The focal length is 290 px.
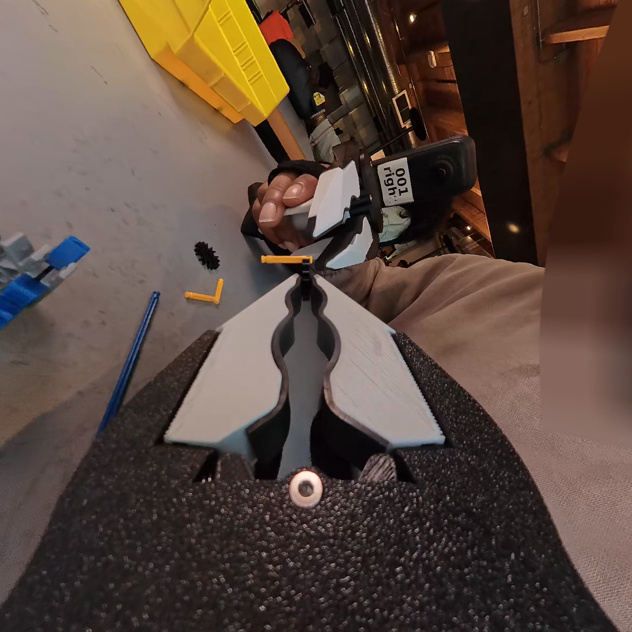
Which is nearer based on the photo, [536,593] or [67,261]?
[536,593]

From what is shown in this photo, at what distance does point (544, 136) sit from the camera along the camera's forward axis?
11.455ft

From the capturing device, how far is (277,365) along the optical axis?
0.274 ft

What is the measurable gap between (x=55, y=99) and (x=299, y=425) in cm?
25.9

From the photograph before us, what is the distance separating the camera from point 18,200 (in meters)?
0.113

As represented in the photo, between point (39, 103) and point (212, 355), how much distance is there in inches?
6.82

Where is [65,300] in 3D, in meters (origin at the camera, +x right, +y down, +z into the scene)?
(-0.101, -0.007, 0.114)

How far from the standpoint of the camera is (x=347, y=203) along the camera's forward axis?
0.189 m

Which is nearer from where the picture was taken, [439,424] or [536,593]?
[536,593]

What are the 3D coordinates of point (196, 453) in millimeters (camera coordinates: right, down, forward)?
(-26, 29, 62)

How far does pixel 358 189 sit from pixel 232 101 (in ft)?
0.930

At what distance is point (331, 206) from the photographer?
17.0cm

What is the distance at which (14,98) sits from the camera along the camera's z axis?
13.0cm

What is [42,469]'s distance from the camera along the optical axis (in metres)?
0.088

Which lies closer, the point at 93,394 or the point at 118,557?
the point at 118,557

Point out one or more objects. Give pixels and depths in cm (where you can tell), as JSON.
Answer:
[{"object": "grey table", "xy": [81, 151], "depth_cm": 15.3}, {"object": "short yellow rod", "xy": [285, 259], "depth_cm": 15.1}, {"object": "small black connector", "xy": [304, 276]}]

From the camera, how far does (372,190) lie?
250mm

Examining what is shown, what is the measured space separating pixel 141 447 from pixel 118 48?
337 mm
